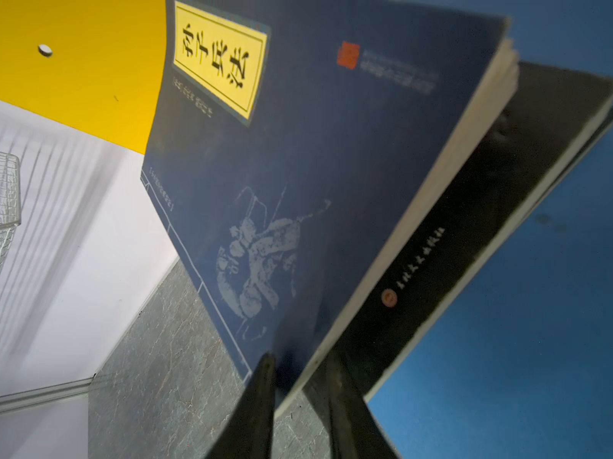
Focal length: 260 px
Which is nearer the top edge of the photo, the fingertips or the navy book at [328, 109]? the navy book at [328, 109]
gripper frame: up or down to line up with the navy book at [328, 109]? up
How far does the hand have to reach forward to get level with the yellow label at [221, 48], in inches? 3.3 in
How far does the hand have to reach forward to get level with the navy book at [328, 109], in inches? 1.0 in
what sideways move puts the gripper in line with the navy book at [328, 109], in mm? right: 10 mm
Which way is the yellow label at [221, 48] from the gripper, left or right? left
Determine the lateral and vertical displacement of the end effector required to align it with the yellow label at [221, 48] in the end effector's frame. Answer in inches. left: 1.4 in and up: 4.0 in
